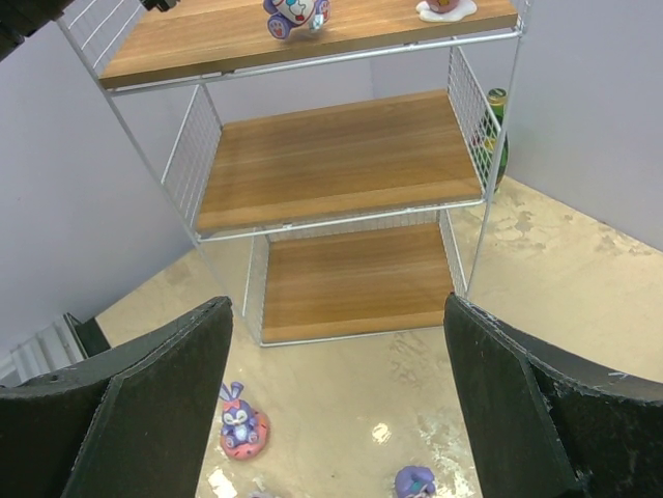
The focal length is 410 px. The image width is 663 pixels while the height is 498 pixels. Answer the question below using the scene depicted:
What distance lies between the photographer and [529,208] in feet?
2.278

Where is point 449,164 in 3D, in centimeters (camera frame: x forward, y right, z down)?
(41.8, 11.2, -9.3)

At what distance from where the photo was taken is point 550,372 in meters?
0.078

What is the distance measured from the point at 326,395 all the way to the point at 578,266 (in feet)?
1.385

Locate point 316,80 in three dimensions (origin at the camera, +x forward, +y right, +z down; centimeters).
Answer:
(78.6, -4.5, -33.8)

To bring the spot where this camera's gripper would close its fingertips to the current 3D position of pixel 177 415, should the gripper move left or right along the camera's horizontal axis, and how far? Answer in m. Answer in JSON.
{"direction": "left", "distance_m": 0.039}

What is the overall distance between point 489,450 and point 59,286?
743 mm

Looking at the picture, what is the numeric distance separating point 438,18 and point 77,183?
1.818 feet

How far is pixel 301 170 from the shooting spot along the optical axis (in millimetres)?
450

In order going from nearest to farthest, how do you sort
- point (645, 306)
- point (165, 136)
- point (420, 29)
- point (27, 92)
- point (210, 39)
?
point (420, 29), point (210, 39), point (27, 92), point (645, 306), point (165, 136)

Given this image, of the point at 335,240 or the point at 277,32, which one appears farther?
the point at 335,240

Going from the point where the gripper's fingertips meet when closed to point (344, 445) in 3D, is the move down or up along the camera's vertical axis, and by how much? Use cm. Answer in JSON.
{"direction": "down", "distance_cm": 21.9}

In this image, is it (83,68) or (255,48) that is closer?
(255,48)

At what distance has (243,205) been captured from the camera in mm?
430

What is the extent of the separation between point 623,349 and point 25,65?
32.47 inches

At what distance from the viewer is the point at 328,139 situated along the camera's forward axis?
1.568 ft

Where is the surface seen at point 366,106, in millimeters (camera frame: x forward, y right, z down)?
(509, 33, -186)

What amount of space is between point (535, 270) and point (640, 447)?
0.621 metres

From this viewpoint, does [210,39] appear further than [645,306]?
No

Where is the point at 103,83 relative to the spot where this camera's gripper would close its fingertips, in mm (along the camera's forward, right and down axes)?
(138, -167, -140)

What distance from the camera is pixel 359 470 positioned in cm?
48.6

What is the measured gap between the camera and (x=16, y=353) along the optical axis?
0.656 metres

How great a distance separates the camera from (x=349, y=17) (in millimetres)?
293

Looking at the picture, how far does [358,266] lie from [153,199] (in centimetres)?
36.3

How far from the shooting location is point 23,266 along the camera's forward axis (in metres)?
0.601

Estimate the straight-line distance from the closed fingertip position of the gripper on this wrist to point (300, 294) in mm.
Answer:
494

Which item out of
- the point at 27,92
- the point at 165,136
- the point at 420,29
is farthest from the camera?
the point at 165,136
